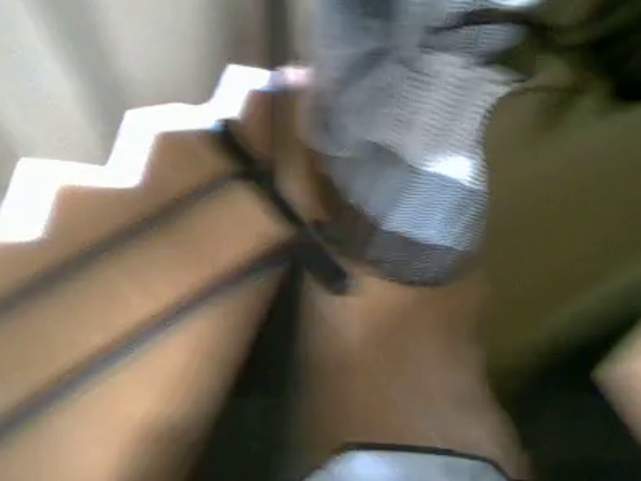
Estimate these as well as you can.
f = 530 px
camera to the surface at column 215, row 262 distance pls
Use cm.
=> 86.6 cm.
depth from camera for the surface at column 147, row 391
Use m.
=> 0.767 m.
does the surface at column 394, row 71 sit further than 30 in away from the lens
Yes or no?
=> No.
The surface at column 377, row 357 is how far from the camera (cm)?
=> 80.7 cm.
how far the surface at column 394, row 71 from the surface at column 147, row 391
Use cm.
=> 57.4 cm.
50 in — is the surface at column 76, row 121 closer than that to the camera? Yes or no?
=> Yes.
